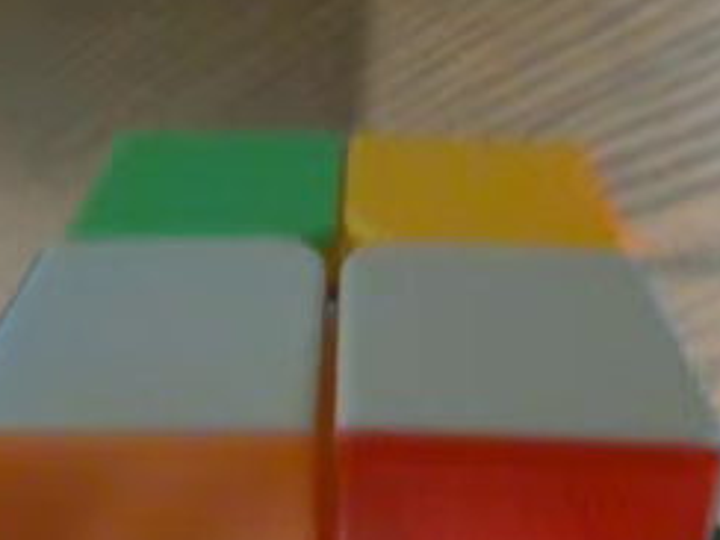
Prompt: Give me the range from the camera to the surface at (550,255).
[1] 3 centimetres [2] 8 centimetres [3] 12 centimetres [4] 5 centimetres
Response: [2]

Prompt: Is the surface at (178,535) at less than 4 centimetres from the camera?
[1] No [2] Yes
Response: [1]

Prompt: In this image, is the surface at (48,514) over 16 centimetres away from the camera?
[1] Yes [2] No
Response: [2]

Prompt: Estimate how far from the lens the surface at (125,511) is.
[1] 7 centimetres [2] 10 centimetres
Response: [1]

